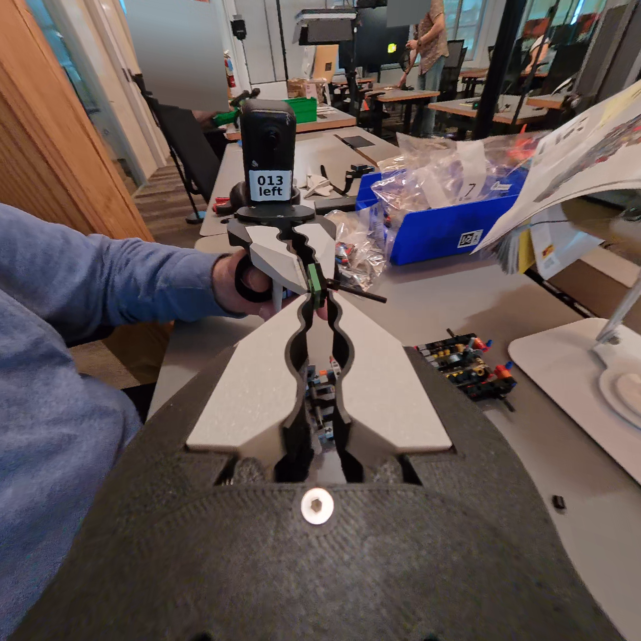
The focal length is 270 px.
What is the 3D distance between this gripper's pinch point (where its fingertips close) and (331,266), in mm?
32

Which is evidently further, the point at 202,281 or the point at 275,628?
the point at 202,281

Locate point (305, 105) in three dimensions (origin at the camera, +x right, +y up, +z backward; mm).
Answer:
(-83, 1229, -1536)

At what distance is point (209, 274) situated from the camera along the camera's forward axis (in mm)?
335

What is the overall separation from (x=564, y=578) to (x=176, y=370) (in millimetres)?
393

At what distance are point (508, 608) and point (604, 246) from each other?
3.105ft

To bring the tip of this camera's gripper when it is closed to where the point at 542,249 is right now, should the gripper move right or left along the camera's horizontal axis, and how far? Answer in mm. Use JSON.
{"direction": "right", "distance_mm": 286}

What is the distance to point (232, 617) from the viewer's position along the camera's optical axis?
0.038 meters

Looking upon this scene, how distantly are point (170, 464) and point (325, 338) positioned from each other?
325 mm

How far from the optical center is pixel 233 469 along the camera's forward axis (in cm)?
6.0

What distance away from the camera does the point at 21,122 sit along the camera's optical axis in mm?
394

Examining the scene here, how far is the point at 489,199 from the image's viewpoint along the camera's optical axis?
1.406ft

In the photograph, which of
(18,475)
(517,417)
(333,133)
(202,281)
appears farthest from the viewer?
(333,133)

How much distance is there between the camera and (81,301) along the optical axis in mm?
340

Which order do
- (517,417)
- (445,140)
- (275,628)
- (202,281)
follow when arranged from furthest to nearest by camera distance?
(445,140) > (202,281) > (517,417) > (275,628)

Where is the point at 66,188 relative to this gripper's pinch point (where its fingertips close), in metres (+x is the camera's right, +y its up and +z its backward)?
(-0.429, 0.209, -0.302)

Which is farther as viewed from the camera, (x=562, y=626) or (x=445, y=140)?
(x=445, y=140)

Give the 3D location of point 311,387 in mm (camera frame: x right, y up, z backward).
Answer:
(-10, -75, -303)

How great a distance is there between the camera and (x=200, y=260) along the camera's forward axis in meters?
0.343

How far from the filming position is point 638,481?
0.756 feet

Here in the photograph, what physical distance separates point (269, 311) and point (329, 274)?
0.488 ft

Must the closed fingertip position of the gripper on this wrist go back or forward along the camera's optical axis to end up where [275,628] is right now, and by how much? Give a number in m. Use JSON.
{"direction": "back", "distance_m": 0.116}

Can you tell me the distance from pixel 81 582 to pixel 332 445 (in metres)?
0.251

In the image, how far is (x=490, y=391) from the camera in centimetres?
28.4

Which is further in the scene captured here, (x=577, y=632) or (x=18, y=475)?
(x=18, y=475)

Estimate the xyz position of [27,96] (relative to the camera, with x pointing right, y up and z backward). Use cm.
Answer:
(-42.6, 32.5, -39.1)

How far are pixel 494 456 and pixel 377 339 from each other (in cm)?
4.8
